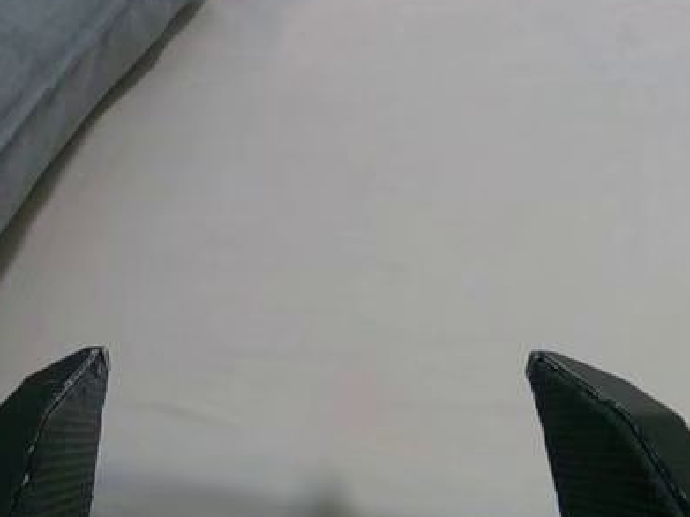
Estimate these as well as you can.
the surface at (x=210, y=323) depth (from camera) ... 0.266 m
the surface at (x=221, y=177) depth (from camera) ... 0.319 m
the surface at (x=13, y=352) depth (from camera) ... 0.257 m
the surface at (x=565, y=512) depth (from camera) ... 0.104 m
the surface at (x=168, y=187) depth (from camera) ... 0.315 m
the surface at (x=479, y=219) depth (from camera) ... 0.297 m
